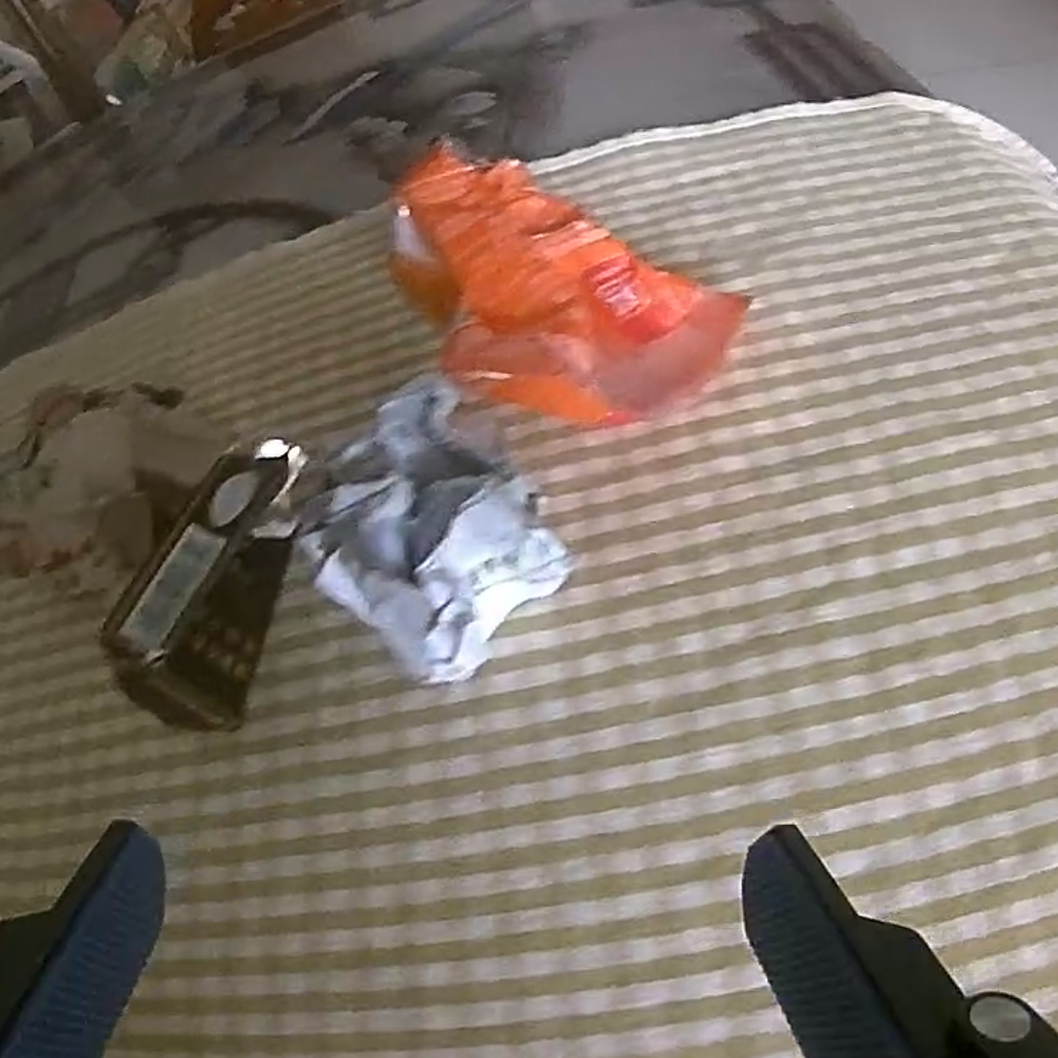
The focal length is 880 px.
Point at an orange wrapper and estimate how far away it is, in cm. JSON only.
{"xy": [551, 298], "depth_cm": 20.5}
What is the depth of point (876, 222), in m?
0.255
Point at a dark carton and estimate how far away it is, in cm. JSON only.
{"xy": [198, 591], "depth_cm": 21.2}
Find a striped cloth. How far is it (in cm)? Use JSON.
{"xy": [879, 647], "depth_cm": 19.0}
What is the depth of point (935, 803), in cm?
16.8
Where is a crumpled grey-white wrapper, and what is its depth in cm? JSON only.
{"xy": [437, 541], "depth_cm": 17.8}
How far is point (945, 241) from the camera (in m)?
0.241
